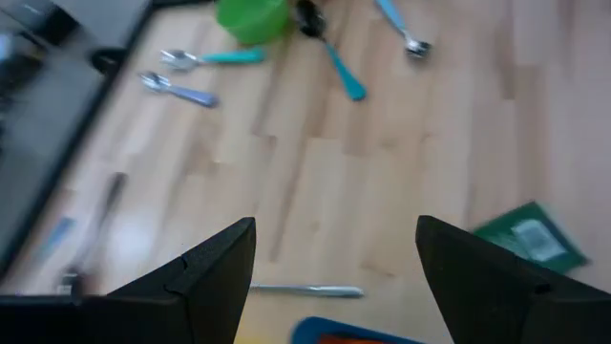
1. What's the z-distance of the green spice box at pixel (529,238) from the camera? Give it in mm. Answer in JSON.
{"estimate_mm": 244}
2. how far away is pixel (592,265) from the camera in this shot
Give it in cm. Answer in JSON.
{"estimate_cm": 24.9}
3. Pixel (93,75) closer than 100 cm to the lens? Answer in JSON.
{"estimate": true}
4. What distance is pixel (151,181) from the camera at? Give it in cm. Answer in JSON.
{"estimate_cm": 43.4}
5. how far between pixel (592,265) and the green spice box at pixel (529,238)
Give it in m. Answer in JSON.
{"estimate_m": 0.060}
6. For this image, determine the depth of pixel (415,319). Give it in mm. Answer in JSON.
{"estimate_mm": 269}
